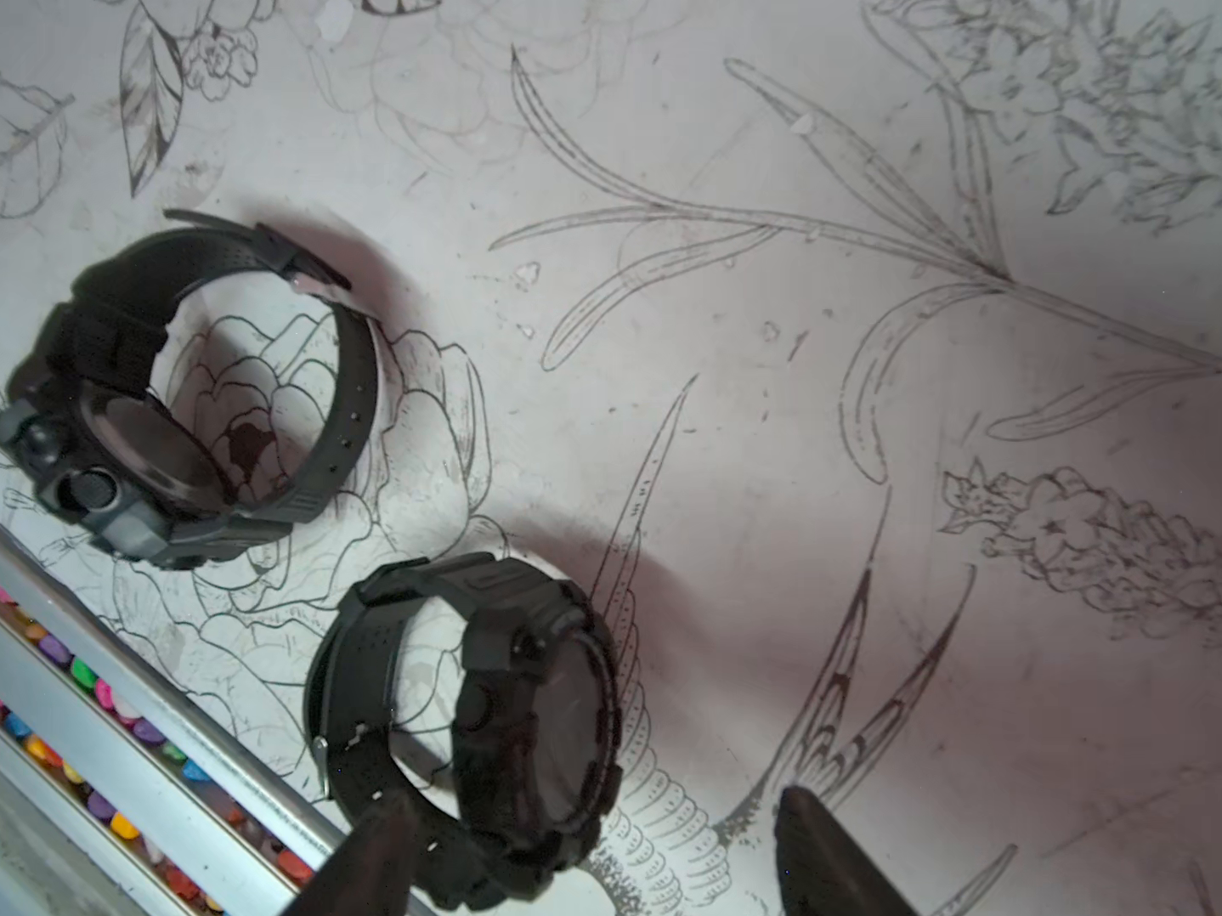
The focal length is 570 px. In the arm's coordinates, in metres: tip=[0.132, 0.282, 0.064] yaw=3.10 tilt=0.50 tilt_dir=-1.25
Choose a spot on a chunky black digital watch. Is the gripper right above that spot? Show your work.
Chunky black digital watch: at (117, 465)
Spot straight below the gripper: (637, 706)
Gap right in the image ≈ -0.109 m
Gap up in the image ≈ 0.056 m
Image right, in the arm's axes = (cos(yaw), sin(yaw)) = (cos(3.10), sin(3.10)) = (-0.999, 0.042)
Image up, in the arm's axes = (-sin(yaw), cos(yaw)) = (-0.042, -0.999)
Move = gap right × image right + gap up × image up = -0.109 × (-0.999, 0.042) + 0.056 × (-0.042, -0.999) = (0.107, -0.061) m
New position = tip + move = (0.132, 0.282) + (0.107, -0.061) = (0.239, 0.221) m
Distance to move = √(0.107² + (-0.061)²) = 0.123 m
Lined up (within 0.02 m)? 0.123 ≥ 0.02, so no
